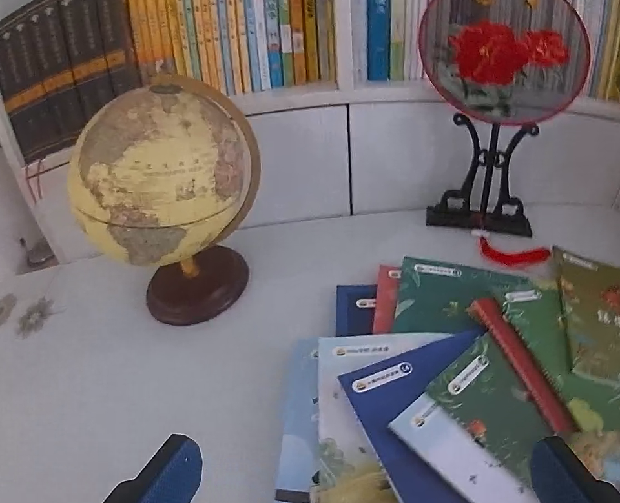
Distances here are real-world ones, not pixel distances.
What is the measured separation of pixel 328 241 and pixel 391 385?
0.265 m

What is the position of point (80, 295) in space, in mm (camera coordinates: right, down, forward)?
(-349, 50, 528)

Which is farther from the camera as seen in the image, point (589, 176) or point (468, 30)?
point (589, 176)

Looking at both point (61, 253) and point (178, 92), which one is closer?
point (178, 92)

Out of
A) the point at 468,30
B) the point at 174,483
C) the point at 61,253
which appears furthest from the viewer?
the point at 61,253

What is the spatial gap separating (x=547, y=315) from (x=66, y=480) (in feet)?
1.801

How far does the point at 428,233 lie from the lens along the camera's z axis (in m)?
0.539

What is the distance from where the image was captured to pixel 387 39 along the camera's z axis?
0.471 m

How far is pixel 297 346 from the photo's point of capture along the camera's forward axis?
384 millimetres

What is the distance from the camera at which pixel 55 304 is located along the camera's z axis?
1.714 ft

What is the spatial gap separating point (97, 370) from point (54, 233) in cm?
28.3

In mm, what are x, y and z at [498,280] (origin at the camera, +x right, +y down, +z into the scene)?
(225, 29, 438)

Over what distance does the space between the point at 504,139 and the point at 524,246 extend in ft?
0.503

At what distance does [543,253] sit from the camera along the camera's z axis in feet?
1.581

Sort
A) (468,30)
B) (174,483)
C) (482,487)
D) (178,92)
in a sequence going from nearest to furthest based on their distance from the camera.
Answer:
(174,483)
(482,487)
(178,92)
(468,30)

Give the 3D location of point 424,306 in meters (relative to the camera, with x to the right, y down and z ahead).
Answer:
(0.123, 0.058, 0.413)

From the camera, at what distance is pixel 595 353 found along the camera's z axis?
1.073 feet

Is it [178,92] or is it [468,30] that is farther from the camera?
[468,30]

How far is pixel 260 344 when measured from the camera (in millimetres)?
418

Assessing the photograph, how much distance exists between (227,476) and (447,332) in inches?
10.18

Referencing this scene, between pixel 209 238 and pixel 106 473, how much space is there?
0.261 m

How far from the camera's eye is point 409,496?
245mm

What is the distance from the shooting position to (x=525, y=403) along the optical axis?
29.4 cm
